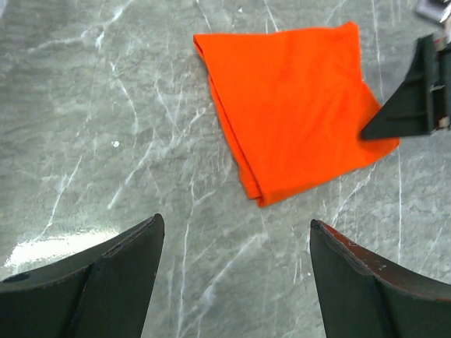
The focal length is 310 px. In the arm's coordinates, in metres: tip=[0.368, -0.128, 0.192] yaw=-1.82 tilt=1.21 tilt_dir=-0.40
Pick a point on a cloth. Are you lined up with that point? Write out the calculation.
Cloth: at (294, 103)
Spot straight below the gripper: (176, 254)
Offset right in the image ~ 0.125 m
Offset up in the image ~ 0.190 m
Image right, in the arm's axes = (cos(yaw), sin(yaw)) = (cos(-1.82), sin(-1.82)) = (-0.247, -0.969)
Image up, in the arm's axes = (-sin(yaw), cos(yaw)) = (0.969, -0.247)
Move = offset right * image right + offset up * image up = 0.125 * (-0.247, -0.969) + 0.190 * (0.969, -0.247) = (0.153, -0.168) m
New position = tip + move = (0.368, -0.128) + (0.153, -0.168) = (0.521, -0.296) m
Length of the move = sqrt(0.153**2 + (-0.168)**2) = 0.227 m
Lined up (within 0.02 m)? 0.227 >= 0.02, so no
